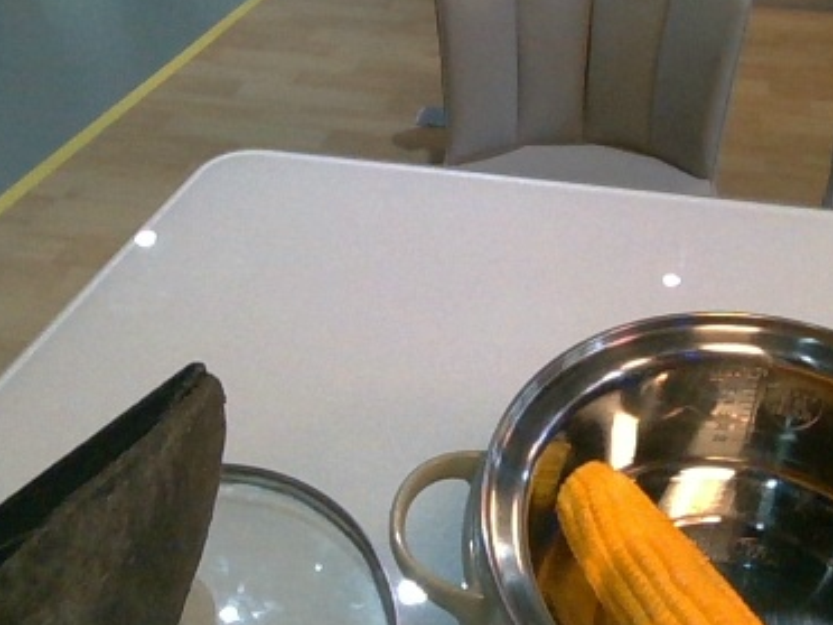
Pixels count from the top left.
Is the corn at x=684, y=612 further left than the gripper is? no
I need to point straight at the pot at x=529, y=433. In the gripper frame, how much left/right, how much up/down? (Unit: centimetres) It's 0.3 cm to the right and 20.8 cm down.
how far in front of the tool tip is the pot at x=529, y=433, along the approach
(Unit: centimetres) 21.1 cm.
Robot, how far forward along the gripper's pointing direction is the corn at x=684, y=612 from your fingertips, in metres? Something like 0.136 m.
